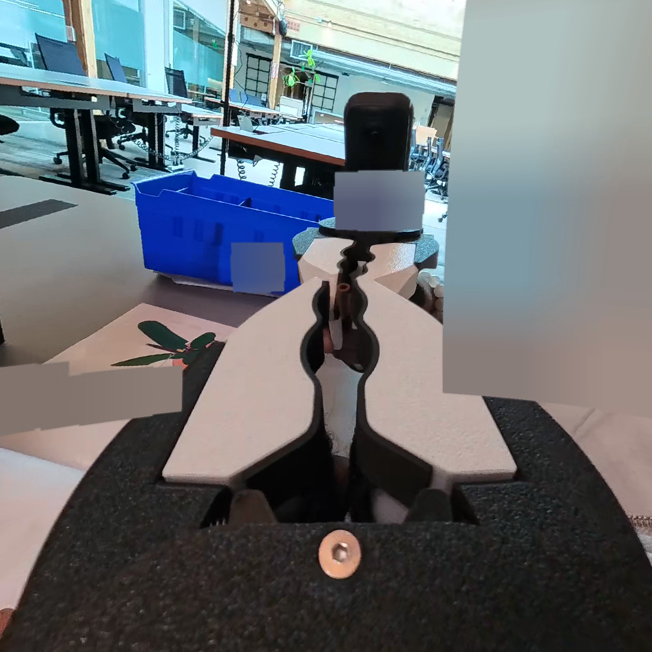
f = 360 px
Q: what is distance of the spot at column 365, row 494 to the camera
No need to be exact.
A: roughly 10 inches
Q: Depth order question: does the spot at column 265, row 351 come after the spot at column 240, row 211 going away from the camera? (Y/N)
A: N
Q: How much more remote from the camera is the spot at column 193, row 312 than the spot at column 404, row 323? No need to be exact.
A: roughly 12 inches
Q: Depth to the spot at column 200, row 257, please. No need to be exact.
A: roughly 17 inches
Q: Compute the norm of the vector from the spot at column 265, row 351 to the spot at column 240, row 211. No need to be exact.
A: roughly 13 inches
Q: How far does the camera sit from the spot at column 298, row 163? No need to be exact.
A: roughly 70 inches
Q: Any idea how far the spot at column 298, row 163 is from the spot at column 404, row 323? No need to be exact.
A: roughly 74 inches
